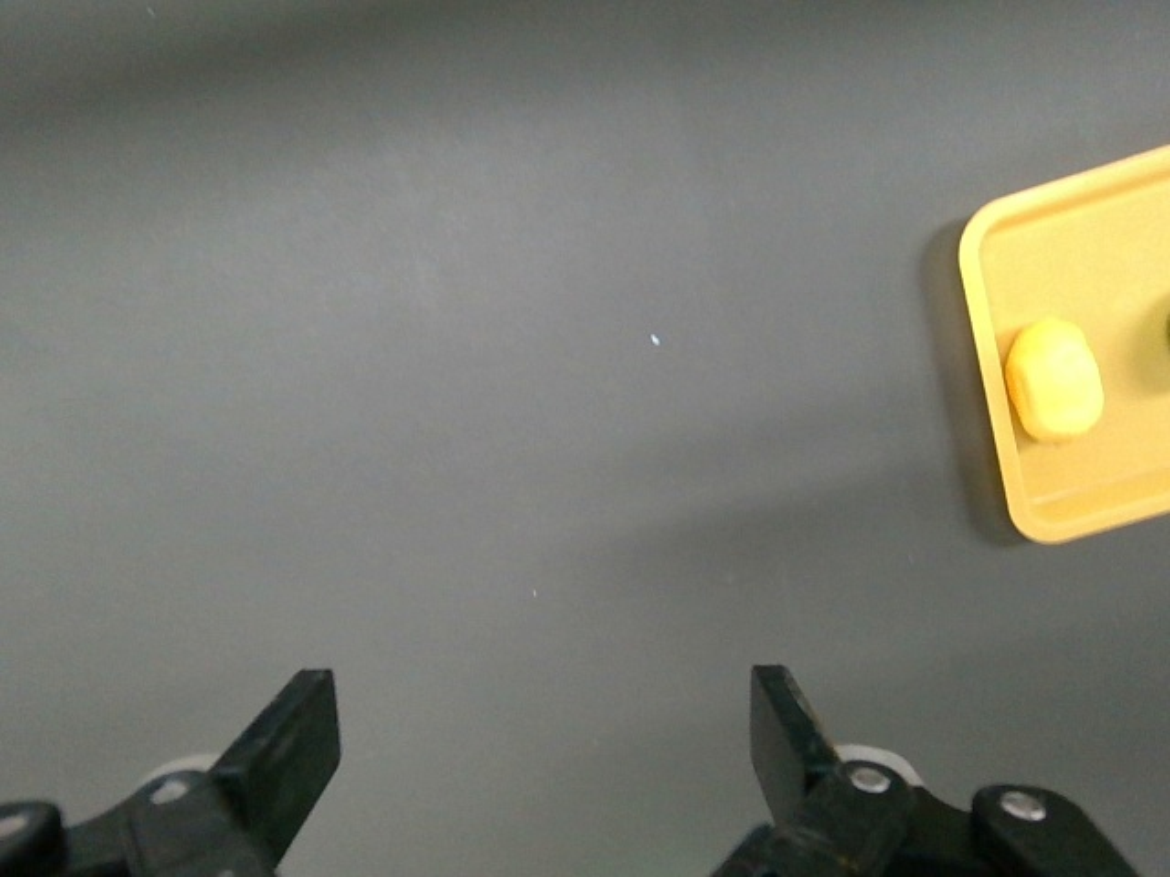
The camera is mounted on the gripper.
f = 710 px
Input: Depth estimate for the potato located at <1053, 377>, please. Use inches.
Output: 19.9 in
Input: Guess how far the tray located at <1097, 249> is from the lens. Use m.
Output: 0.526 m
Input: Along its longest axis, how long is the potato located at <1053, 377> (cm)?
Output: 8.8 cm
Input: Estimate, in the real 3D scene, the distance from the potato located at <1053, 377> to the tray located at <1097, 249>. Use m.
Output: 0.110 m
